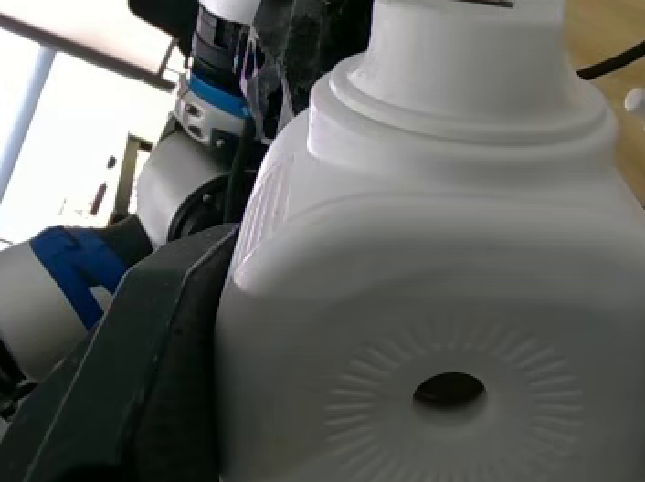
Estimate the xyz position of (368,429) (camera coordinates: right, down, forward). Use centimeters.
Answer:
(0.5, 2.1, 8.4)

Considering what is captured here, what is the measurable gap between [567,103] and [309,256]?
0.033 metres

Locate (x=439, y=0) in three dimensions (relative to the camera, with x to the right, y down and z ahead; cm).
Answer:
(1.3, -2.7, 7.7)

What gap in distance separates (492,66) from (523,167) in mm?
11

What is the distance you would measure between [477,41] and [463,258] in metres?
0.022

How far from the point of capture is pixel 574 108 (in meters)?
0.077

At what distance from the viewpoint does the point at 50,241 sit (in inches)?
13.87

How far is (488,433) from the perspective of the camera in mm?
85

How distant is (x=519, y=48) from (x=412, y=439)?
0.046 m

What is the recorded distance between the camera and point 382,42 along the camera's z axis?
7.7 centimetres

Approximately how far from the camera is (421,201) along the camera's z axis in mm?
72

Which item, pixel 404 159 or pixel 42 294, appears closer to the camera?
pixel 404 159

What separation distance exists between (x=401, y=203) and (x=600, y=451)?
4.0 centimetres

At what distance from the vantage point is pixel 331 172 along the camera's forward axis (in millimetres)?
79

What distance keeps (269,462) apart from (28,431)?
31 mm

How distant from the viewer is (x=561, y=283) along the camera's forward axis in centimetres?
7.2

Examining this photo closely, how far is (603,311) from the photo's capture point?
7.3 cm

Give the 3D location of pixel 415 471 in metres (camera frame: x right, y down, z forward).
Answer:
(0.011, 0.027, 0.087)

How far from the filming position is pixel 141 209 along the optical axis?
0.360 meters

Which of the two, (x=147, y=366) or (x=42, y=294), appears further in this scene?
(x=42, y=294)
